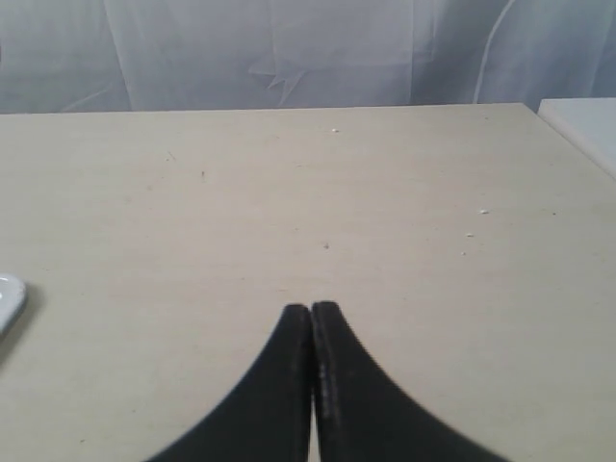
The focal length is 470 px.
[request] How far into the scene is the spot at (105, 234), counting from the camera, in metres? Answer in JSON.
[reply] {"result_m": 0.443}
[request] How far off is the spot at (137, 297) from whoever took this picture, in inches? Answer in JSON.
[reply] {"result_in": 14.7}
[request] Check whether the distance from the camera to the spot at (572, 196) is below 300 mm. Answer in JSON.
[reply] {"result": false}
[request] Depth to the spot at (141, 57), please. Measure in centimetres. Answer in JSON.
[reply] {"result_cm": 79.0}
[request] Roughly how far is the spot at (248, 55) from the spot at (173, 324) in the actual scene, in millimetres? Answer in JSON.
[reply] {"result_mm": 552}
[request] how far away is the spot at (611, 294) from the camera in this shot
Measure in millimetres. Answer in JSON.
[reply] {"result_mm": 380}
